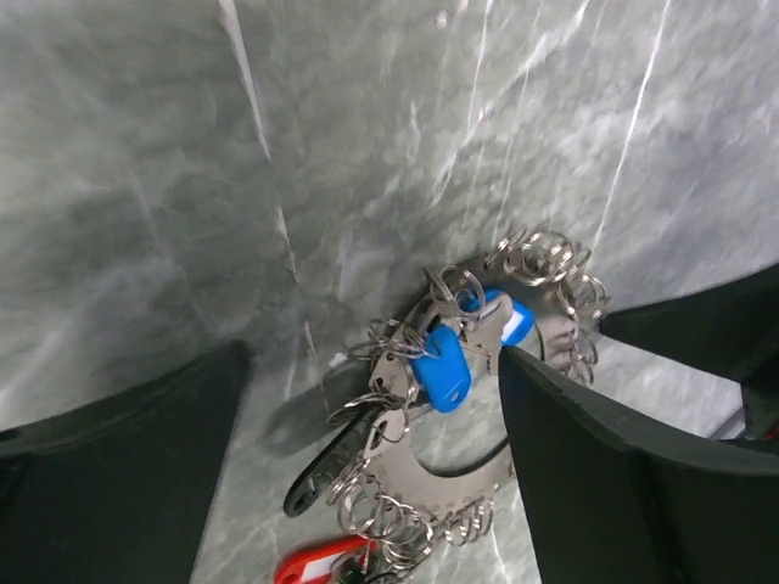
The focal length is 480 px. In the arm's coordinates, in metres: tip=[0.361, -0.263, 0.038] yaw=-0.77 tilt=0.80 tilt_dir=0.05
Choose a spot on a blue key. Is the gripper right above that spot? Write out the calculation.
Blue key: pixel (444, 374)
Spot straight below the gripper: (331, 326)
Error right in the picture: about 0.043 m
Error up in the picture: about -0.028 m
Picture right, in the arm's axes = (cos(yaw), sin(yaw)) = (cos(-0.77), sin(-0.77)) = (0.718, -0.696)
Picture up, in the arm's axes = (-sin(yaw), cos(yaw)) = (0.696, 0.718)
Move = error right * picture right + error up * picture up = 0.043 * (0.718, -0.696) + (-0.028) * (0.696, 0.718) = (0.011, -0.050) m
New position = tip + move = (0.361, -0.263) + (0.011, -0.050) = (0.372, -0.313) m
Distance to move = sqrt(0.011^2 + (-0.050)^2) = 0.051 m
Lined up (within 0.02 m)? 0.051 >= 0.02, so no
